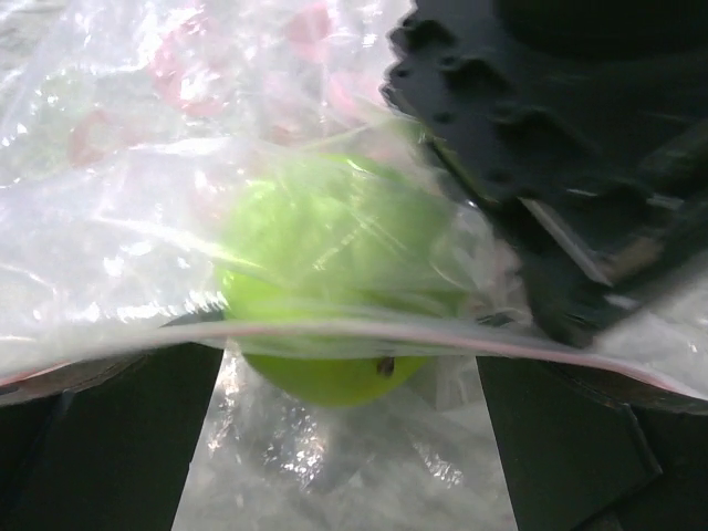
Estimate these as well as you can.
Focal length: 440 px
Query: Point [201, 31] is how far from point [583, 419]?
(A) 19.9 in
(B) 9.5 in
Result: B
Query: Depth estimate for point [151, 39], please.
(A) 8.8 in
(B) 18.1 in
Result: A
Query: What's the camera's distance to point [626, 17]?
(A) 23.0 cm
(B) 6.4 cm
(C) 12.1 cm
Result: B
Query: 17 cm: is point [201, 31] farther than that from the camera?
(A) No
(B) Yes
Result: B
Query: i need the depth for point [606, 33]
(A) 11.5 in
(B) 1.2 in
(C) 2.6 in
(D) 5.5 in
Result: C
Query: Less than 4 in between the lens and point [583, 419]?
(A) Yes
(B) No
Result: A
